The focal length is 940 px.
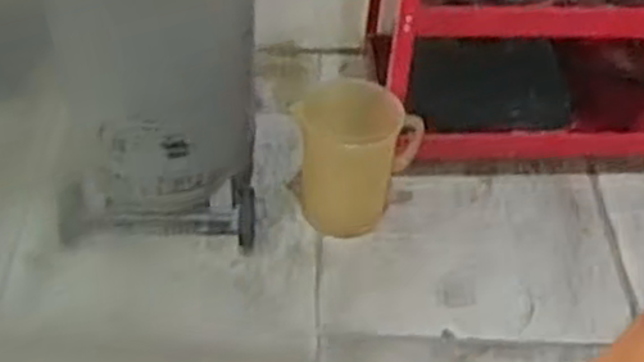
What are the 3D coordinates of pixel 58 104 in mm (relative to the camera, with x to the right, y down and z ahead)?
(-439, -127, 1537)

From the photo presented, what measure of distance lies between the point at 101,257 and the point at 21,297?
17.3 centimetres

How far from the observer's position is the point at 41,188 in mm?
1536

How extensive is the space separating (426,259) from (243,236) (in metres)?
0.348

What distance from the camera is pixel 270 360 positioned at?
1583 mm

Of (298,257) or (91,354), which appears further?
(298,257)

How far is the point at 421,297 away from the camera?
1744 millimetres

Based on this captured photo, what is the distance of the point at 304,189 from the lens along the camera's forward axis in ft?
5.916

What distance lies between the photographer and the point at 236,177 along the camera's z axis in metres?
1.784

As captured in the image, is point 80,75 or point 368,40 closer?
point 80,75

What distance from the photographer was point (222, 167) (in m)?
1.730

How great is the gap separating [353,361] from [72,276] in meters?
0.510

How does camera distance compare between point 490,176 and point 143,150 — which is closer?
point 143,150

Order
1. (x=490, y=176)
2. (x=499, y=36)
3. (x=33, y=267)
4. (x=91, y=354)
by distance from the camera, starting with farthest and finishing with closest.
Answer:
(x=490, y=176), (x=499, y=36), (x=33, y=267), (x=91, y=354)

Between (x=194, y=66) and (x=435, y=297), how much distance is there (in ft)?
1.995

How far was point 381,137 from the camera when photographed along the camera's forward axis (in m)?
1.744

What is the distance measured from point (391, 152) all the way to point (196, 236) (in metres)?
0.396

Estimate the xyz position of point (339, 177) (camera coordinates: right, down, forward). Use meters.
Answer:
(0.032, -0.006, 1.771)

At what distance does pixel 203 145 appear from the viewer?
1695mm

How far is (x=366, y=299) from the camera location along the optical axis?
1.726 m

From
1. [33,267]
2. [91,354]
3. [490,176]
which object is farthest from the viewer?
[490,176]

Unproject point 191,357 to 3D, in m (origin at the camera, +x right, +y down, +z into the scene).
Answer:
(-0.208, 0.281, 1.503)

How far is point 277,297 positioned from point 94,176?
382 millimetres
